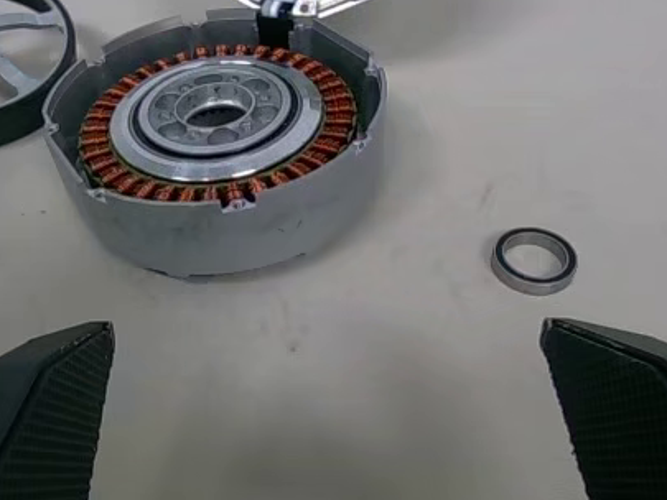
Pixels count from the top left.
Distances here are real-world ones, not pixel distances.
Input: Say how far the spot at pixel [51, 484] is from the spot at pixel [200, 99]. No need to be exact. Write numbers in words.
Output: One hundred thirty-eight millimetres
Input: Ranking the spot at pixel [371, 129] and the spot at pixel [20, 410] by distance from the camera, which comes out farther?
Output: The spot at pixel [371, 129]
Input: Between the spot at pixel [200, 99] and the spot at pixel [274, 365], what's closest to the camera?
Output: The spot at pixel [274, 365]
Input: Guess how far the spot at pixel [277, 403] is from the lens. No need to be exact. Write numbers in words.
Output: One hundred forty-five millimetres
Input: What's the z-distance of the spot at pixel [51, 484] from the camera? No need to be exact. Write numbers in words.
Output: Seventy-one millimetres
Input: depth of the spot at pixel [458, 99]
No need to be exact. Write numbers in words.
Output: Two hundred fifteen millimetres
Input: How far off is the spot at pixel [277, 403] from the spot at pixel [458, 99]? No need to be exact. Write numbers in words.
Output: One hundred twenty millimetres
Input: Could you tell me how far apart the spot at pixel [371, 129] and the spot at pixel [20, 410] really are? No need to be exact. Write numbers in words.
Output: One hundred twenty-one millimetres
